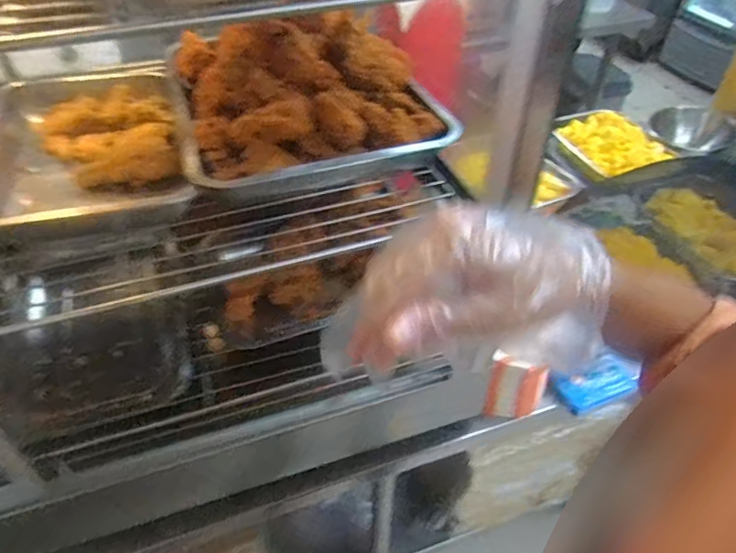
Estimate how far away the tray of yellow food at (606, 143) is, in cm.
130.9
